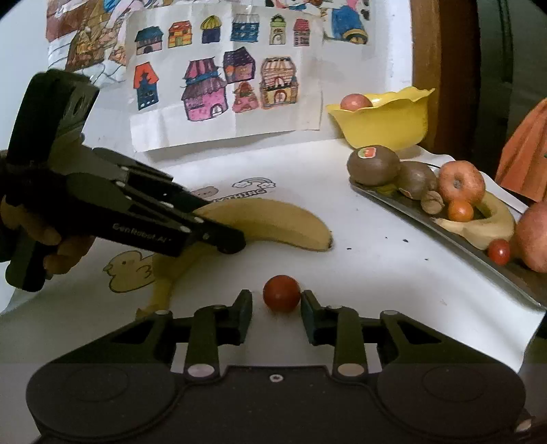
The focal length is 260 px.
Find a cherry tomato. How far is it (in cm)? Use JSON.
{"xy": [281, 293], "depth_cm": 14.6}
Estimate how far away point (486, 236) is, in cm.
18.1
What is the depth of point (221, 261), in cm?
21.5
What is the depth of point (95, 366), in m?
0.05
